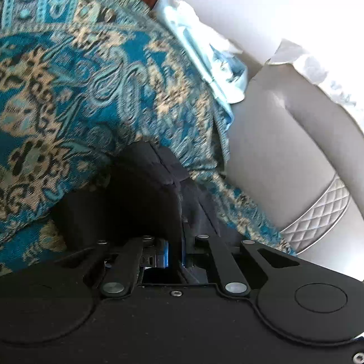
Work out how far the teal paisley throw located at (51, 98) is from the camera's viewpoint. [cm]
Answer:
around 11.7 centimeters
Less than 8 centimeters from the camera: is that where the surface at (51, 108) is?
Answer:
no
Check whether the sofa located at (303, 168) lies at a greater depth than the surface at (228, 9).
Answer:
no
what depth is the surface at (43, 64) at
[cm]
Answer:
around 10.4 centimeters
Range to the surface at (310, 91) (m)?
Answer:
around 0.416 meters
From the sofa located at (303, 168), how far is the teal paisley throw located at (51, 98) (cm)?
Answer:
around 47.5 centimeters
